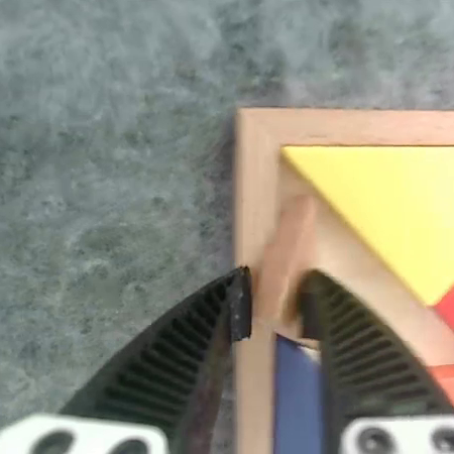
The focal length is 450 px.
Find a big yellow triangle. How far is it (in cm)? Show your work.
Location: (429, 207)
Edge pixels: (431, 146), (431, 303)
Size in pixels = 303 - 146 = 157 px
Physical size ≈ 4.8 cm
Distance = focal length × physical size / size in pixels = 450 × 4.8 / 157 = 13.8 cm
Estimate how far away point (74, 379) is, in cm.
12.7
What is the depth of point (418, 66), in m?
0.134
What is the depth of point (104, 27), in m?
0.112
